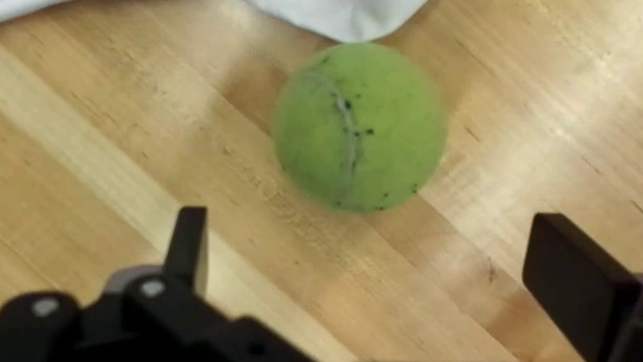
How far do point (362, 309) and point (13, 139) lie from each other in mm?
188

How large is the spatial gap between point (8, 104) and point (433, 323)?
0.23 m

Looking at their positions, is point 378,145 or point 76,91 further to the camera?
point 76,91

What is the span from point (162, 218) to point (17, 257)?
0.272 feet

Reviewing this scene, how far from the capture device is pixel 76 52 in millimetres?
257

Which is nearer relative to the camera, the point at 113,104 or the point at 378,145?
the point at 378,145

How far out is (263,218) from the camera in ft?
0.90

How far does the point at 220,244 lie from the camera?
279 mm

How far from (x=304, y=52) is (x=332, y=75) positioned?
6.0 cm

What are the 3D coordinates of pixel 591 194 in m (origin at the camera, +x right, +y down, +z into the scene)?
(0.114, 0.005, 0.262)

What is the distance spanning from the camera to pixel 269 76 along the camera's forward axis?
25.6 cm

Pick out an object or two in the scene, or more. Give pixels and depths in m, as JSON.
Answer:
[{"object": "green tennis ball", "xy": [360, 130], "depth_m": 0.192}]

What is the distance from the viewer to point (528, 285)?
0.17 meters

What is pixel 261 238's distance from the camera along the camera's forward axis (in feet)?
0.91

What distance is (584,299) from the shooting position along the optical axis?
0.459ft

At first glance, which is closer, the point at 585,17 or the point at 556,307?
the point at 556,307

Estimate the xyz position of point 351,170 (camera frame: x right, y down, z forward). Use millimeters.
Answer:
(10, -4, 196)

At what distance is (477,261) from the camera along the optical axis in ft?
0.90
